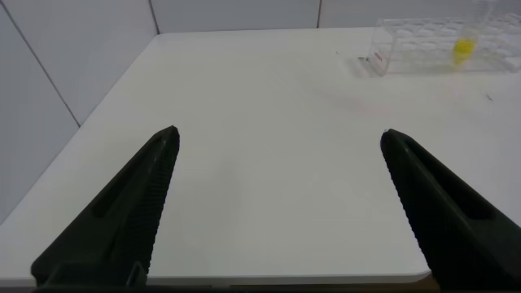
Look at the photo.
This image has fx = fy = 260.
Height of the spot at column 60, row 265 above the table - 173 mm
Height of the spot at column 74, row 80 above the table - 57 mm
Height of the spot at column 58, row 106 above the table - 46 mm
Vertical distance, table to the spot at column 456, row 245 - 161 mm
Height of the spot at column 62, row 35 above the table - 112 mm
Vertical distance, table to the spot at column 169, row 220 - 0 mm
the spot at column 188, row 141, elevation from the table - 0 mm
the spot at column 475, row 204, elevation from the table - 166 mm
